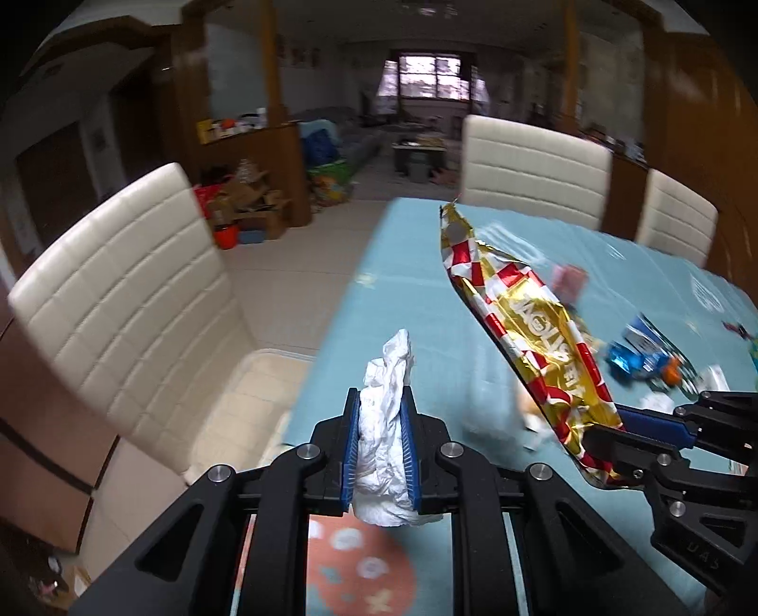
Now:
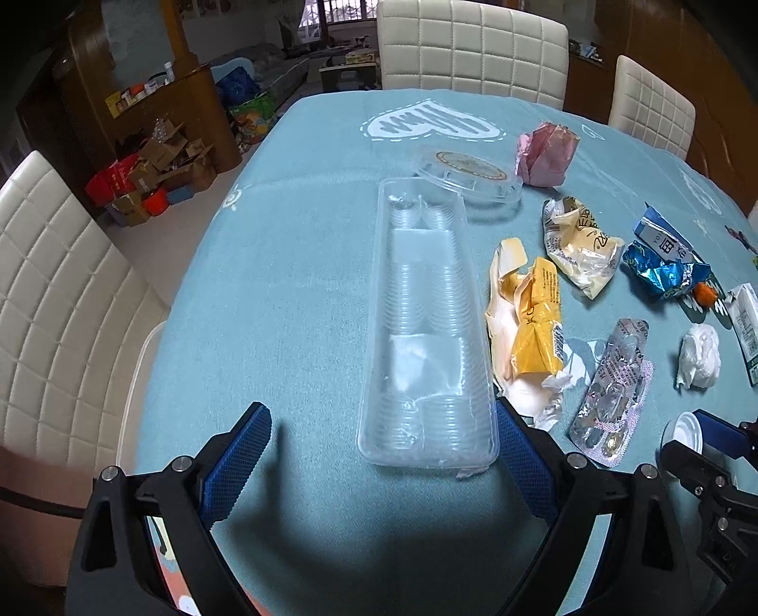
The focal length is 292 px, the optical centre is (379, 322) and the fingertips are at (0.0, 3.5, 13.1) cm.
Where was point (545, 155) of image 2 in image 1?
[566, 286]
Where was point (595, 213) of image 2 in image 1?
[596, 323]
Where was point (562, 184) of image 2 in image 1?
[576, 303]
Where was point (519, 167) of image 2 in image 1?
[551, 290]
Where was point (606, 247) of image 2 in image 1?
[592, 347]
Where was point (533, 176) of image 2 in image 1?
[558, 297]
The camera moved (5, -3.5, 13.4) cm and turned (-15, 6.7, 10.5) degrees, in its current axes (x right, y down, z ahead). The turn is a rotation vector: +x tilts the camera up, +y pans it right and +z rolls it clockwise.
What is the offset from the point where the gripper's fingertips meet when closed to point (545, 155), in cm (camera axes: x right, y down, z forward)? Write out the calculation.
Match in image 1: (566, 286)
Lens distortion: too large to triangulate
Depth by eye ≈ 17.1 cm
Right of the camera ≈ 12.8 cm
Down from the camera ≈ -12.9 cm
Offset = (right, down, depth) - fingertips = (12.8, -12.9, 17.1) - (0.0, 3.5, 13.1) = (12.8, -16.4, 4.0) cm
Between the fingers? no
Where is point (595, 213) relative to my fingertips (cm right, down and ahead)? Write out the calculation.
Match in image 1: (596, 323)
Lens distortion: too large to triangulate
Depth by eye ≈ 19.3 cm
Right of the camera ≈ 19.3 cm
Down from the camera ≈ -9.7 cm
Offset = (right, down, depth) - fingertips = (19.3, -9.7, 19.3) - (0.0, 3.5, 13.1) = (19.3, -13.2, 6.2) cm
Between the fingers? no
